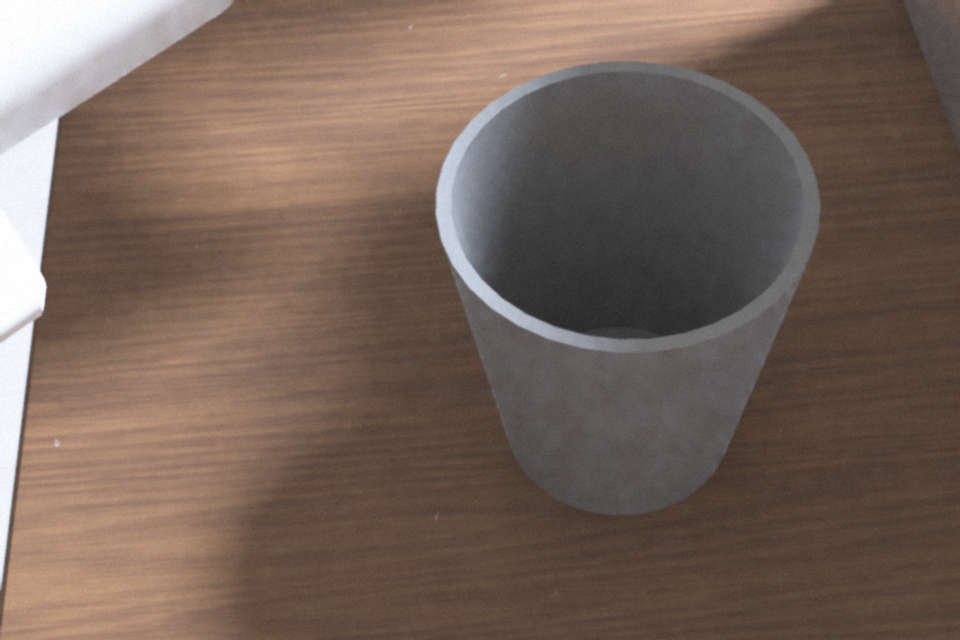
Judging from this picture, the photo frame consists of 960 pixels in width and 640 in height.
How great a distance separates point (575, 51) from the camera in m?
0.468

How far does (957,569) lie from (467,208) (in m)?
0.135

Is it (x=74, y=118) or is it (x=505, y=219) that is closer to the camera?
(x=505, y=219)

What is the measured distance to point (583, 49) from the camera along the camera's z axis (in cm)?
46.8

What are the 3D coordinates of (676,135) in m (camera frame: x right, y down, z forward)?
(0.042, -0.040, 0.360)

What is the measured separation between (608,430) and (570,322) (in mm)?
66

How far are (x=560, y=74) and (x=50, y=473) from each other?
152 millimetres

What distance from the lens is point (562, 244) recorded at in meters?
0.383

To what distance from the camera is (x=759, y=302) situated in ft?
1.030

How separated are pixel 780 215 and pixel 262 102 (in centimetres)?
17.4

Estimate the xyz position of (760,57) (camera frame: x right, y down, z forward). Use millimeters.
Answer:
(78, -73, 463)

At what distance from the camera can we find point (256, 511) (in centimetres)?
38.4

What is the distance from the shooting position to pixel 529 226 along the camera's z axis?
0.373 meters

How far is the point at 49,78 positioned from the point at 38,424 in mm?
126

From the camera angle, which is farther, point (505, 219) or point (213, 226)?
point (213, 226)

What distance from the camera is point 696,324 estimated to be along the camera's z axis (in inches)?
15.45

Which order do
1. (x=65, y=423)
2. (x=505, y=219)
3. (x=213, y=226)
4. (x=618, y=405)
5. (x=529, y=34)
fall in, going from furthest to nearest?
(x=529, y=34) > (x=213, y=226) > (x=65, y=423) > (x=505, y=219) > (x=618, y=405)

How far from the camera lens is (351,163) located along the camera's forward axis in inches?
17.58

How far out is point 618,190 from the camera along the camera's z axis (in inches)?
14.75

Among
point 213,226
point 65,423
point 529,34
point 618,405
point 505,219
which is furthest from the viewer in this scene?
point 529,34

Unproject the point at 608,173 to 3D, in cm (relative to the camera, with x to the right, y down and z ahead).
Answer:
(2.9, -3.3, 37.1)

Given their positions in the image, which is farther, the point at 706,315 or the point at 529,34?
the point at 529,34

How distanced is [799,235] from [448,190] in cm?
7.0
